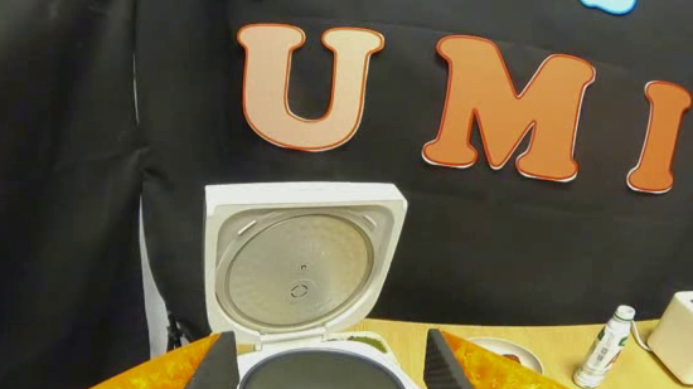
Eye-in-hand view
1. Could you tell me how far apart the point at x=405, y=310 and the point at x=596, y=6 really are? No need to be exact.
Approx. 91 centimetres.
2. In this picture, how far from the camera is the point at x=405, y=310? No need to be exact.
Approx. 91 centimetres.
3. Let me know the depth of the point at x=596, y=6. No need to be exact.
Approx. 67 centimetres.
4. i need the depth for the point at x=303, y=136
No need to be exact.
Approx. 81 centimetres.
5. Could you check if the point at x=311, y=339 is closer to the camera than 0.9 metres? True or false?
True.
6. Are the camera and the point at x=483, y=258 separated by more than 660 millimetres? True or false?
True.
